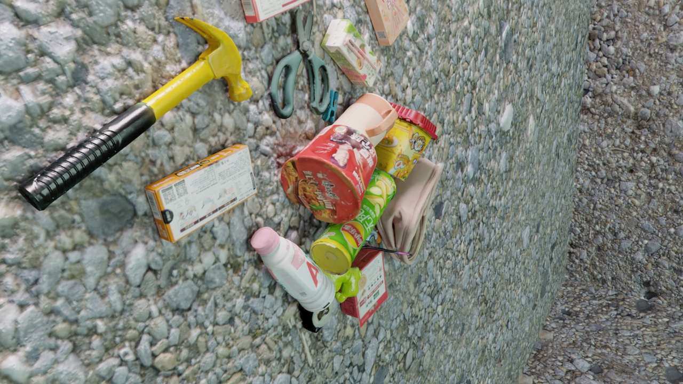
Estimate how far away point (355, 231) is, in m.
0.818
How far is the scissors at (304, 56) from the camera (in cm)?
74.3
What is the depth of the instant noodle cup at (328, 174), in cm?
78.2
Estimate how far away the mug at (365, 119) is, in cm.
84.4
